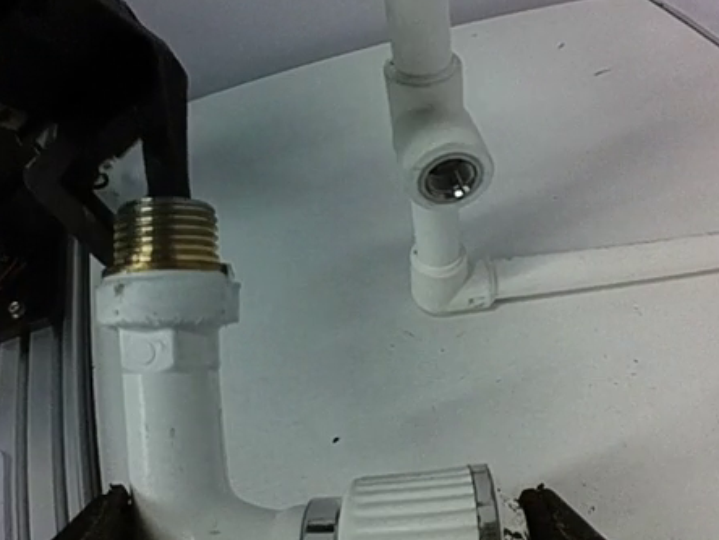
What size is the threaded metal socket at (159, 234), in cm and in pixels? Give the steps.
True size ≈ 2.0 cm
Opposite edges: (114, 237), (217, 232)
Apparent size = √((217 - 114)² + (237 - 232)²) = 103 px
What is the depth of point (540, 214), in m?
0.393
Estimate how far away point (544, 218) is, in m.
0.389
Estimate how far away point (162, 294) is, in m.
0.093
